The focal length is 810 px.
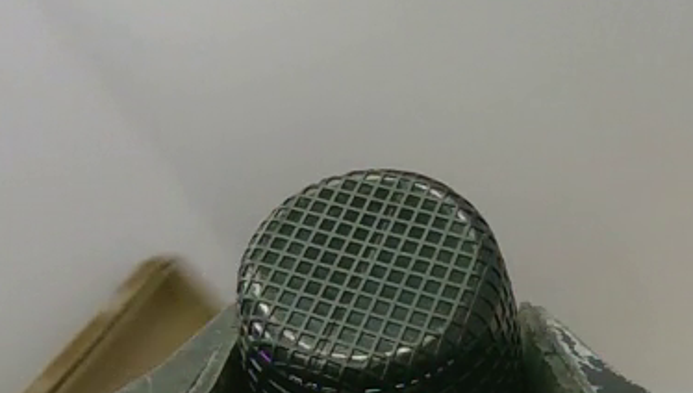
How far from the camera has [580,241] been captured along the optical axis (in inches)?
29.97

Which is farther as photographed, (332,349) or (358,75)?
(358,75)

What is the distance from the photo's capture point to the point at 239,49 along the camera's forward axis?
81.0 centimetres

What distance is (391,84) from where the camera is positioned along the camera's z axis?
754 mm

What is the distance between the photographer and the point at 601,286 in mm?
783

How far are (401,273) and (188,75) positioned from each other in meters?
0.774

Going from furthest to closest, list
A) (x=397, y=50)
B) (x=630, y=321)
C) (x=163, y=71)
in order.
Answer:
(x=163, y=71)
(x=630, y=321)
(x=397, y=50)

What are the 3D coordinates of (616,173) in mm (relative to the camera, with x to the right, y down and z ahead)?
(240, -20, 702)

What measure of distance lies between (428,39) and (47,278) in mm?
451

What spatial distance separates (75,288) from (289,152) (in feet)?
0.862

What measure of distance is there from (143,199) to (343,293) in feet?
2.790

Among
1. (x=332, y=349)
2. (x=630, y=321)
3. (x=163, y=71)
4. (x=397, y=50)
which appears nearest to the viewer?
(x=332, y=349)

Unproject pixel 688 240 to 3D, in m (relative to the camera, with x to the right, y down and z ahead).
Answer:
(0.310, 0.039, 0.708)

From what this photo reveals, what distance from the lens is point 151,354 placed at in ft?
2.794

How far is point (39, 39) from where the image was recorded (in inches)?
35.45

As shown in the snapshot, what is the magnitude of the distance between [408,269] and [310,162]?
0.740 meters

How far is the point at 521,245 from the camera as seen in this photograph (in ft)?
2.615

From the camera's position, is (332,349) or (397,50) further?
(397,50)

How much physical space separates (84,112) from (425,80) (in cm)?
40.3

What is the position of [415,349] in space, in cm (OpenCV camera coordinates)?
(1.0, 2.1, 11.1)

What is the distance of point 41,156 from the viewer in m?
0.865

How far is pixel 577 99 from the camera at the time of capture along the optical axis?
0.677 metres
